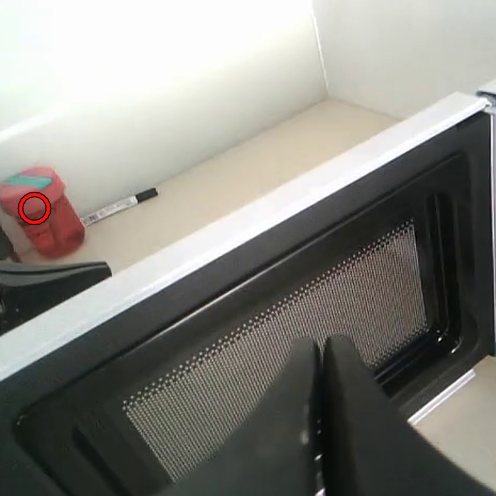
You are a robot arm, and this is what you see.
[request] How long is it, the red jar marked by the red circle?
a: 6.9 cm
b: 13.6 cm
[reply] b
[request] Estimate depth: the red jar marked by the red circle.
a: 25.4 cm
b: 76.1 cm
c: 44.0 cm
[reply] b
